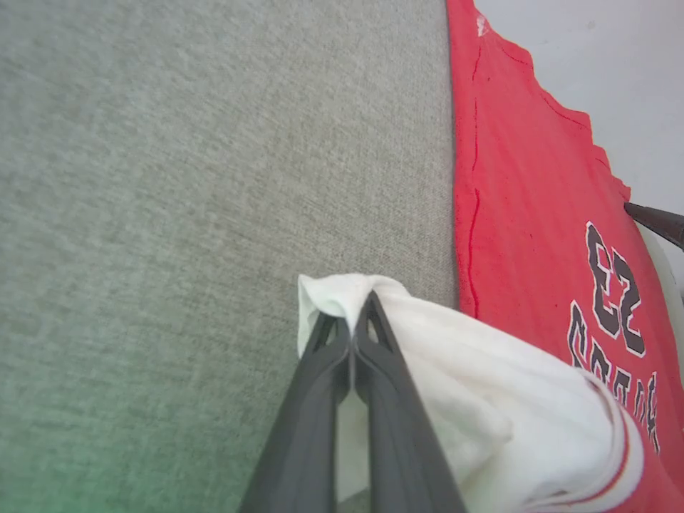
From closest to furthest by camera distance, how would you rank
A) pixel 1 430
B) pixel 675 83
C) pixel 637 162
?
pixel 1 430 → pixel 675 83 → pixel 637 162

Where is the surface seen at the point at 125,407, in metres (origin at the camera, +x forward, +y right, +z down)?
(0.076, -0.045, 0.032)

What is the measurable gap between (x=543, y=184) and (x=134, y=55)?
0.22 meters

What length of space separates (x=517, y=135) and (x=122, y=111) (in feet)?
0.67

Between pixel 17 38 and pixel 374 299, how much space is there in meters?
0.10

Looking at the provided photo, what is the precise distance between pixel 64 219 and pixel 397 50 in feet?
0.49

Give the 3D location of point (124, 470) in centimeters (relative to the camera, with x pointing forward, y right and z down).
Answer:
(7.4, -4.5, 4.4)

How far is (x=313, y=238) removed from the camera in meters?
0.11

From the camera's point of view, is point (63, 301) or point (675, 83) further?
point (675, 83)

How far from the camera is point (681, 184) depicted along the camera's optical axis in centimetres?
55.1

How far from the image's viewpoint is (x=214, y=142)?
0.317 ft

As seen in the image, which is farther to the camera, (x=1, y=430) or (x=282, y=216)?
(x=282, y=216)

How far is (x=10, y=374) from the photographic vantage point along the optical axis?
6.7 centimetres

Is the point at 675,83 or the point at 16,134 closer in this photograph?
the point at 16,134

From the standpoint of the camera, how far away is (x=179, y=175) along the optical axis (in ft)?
0.29

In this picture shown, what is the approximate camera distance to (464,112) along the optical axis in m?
0.17

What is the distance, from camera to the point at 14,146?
7.3 centimetres

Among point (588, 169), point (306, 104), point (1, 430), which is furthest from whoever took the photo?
point (588, 169)

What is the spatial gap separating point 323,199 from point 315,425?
69 millimetres

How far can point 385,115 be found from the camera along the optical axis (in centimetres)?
14.0

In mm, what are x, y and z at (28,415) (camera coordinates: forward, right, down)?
(68, -59, 30)

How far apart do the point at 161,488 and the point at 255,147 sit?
0.09 m

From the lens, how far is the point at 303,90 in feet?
0.39
